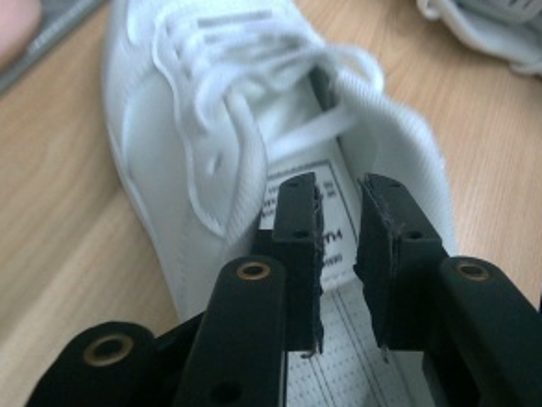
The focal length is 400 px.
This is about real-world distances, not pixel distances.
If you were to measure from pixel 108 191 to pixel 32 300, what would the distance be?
2.18 inches

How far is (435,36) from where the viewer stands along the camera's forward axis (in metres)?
0.272

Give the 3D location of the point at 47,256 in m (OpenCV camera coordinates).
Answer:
(-0.096, 0.023, 0.181)

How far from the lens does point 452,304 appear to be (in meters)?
0.064

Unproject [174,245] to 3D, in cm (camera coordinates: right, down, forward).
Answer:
(-3.8, 1.7, 16.5)

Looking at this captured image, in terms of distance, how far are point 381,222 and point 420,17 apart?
0.822ft

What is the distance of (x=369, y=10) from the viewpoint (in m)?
0.273

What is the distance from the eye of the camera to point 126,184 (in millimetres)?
179

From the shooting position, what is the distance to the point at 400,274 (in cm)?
7.7

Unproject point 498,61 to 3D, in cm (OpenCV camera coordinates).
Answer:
(16.1, -10.0, 26.9)

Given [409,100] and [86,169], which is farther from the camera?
[409,100]

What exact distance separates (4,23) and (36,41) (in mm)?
25

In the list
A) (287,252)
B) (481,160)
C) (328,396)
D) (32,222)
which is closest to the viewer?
(287,252)

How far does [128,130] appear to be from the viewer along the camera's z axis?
0.175m

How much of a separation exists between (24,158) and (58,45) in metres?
0.070

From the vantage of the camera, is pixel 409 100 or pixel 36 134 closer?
pixel 36 134

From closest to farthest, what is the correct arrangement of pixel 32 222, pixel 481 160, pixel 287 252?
pixel 287 252
pixel 32 222
pixel 481 160

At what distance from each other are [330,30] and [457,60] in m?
0.091

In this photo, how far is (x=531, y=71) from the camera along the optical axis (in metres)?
0.257

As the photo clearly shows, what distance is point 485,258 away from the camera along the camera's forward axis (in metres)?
0.206

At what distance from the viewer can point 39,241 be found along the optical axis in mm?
183

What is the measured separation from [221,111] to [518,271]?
6.96 inches
